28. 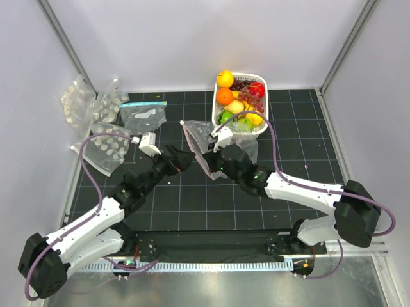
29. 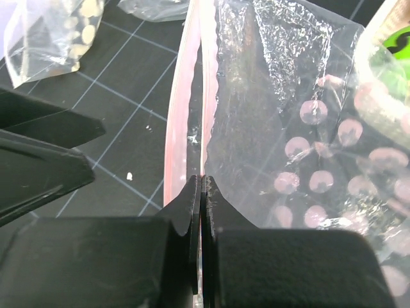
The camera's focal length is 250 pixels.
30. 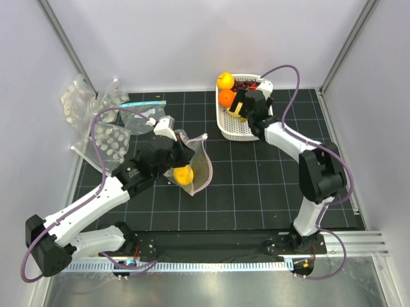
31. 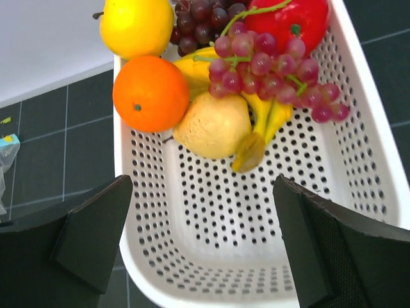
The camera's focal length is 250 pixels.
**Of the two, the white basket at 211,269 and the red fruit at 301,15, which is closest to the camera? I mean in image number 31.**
the red fruit

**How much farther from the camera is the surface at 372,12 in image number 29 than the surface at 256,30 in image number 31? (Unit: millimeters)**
147mm

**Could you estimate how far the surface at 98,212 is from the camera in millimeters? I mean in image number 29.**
340mm

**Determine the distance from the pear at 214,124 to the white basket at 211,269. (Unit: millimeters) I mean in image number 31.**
149mm

